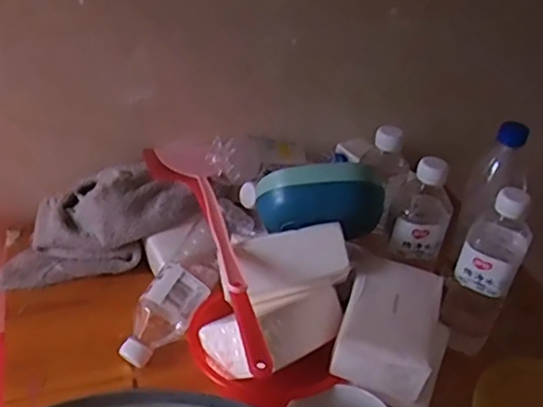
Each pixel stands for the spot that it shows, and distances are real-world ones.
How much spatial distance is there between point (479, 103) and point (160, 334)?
747mm

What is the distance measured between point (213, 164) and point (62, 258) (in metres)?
0.22

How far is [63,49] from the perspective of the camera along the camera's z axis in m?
0.78

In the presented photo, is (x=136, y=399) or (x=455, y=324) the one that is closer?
(x=136, y=399)

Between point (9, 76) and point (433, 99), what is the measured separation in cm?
78.1

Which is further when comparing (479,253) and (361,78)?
(361,78)

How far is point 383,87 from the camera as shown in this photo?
1037 millimetres

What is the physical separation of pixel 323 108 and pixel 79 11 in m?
0.55

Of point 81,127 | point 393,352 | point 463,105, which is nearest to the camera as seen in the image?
point 393,352

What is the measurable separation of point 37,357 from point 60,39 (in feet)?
1.31

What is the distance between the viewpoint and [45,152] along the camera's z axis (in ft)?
2.65

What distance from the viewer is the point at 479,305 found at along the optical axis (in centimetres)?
69.9

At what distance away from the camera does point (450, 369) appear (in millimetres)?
660

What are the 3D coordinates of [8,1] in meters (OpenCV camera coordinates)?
(-0.323, -0.248, 0.729)

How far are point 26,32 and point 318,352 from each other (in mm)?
533

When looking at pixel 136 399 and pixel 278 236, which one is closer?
pixel 136 399

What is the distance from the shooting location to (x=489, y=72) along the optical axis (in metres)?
0.94

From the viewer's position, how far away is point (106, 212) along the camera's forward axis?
2.406 ft

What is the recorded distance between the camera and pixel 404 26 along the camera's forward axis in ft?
2.87

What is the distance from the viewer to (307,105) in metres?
1.21

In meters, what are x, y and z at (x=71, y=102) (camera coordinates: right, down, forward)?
(-0.269, -0.135, 0.798)

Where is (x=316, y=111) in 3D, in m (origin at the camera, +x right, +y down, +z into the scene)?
(0.091, -0.187, 1.209)

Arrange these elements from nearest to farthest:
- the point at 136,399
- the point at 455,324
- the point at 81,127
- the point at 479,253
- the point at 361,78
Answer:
the point at 136,399
the point at 479,253
the point at 455,324
the point at 81,127
the point at 361,78
